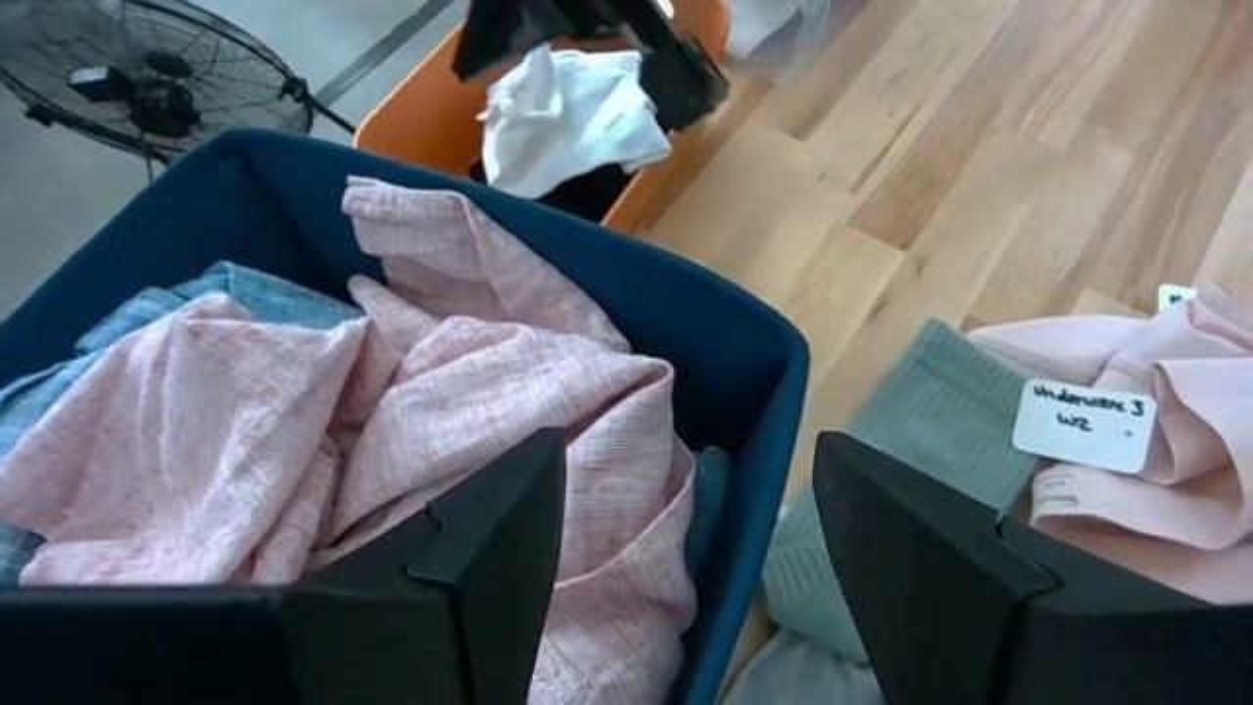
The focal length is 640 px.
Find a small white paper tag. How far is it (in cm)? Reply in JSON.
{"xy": [1085, 423], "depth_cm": 28.5}
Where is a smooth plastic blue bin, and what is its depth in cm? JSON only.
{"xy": [754, 343], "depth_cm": 21.7}
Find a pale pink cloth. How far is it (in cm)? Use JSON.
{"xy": [1175, 461], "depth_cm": 26.0}
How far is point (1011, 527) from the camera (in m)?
0.070
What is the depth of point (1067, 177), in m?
0.378
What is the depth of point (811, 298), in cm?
35.8
